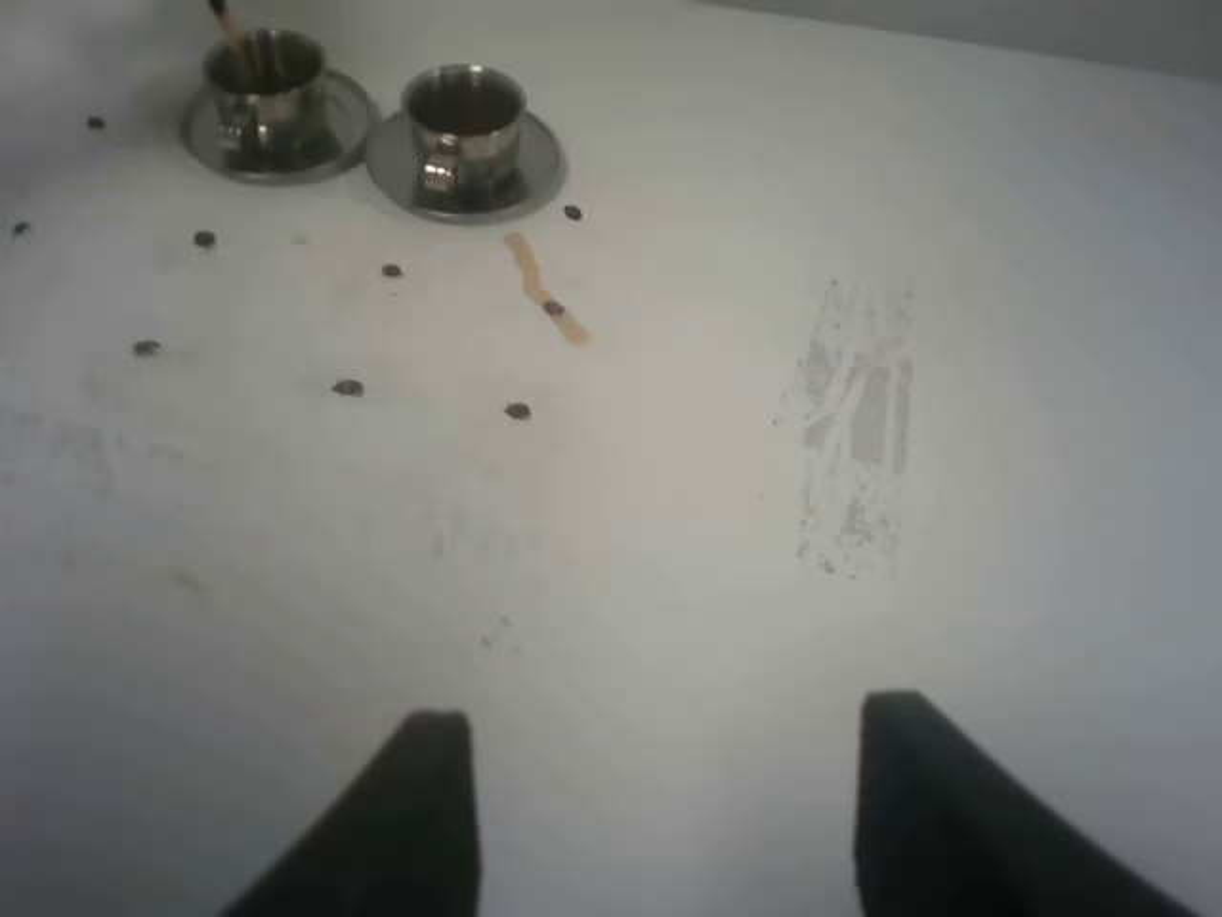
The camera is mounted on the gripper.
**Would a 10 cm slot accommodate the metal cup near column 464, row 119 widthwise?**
Yes

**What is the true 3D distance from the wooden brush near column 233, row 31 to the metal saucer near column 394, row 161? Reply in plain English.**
roughly 10.0 cm

